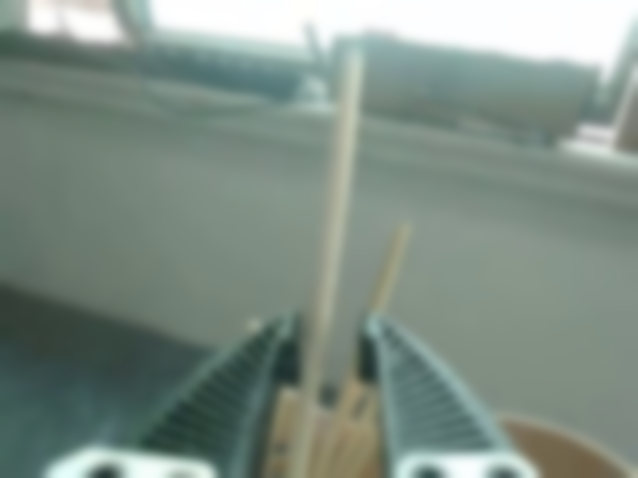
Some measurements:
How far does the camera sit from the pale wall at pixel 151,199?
45.8 centimeters.
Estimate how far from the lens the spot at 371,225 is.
39.3 centimeters.
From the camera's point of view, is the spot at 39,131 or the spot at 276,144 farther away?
The spot at 39,131.
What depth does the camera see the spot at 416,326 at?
40.7 centimeters.
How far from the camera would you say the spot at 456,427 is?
8.4 centimeters.
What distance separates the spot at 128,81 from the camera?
37.2 centimeters.
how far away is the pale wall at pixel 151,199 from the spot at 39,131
14.7 centimeters.
